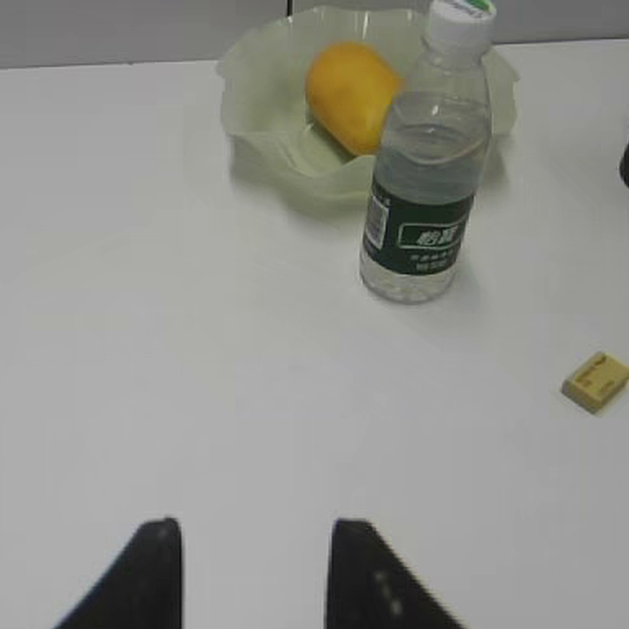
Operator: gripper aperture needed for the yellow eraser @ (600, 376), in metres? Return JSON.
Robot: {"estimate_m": 0.022}
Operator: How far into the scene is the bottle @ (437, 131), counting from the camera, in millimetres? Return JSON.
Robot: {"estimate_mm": 412}
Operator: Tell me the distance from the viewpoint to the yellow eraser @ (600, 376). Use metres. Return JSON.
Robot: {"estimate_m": 0.438}
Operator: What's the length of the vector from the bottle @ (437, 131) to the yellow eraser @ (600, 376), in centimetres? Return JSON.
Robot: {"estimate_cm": 15.9}
